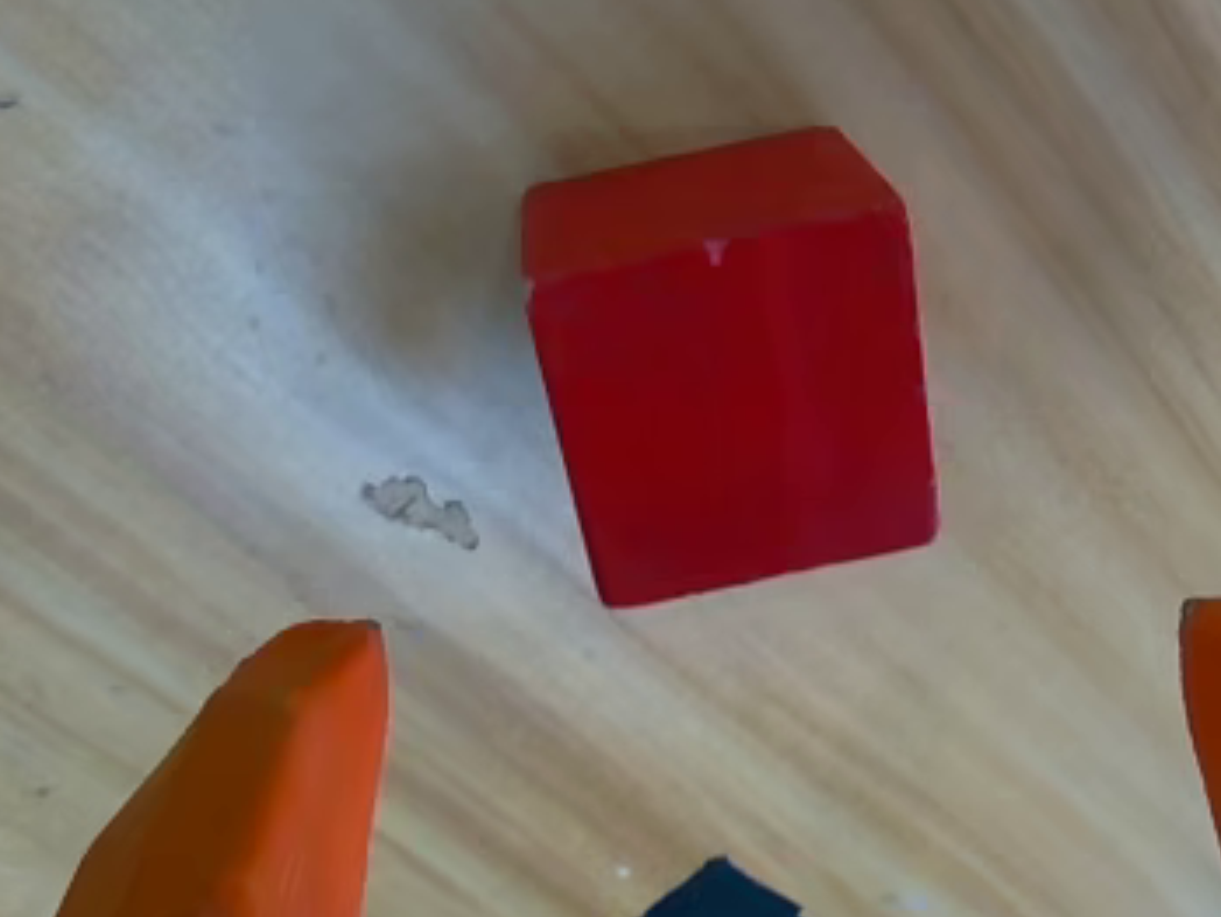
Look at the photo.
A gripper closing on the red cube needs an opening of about 39 millimeters.
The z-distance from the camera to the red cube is 140 millimeters.
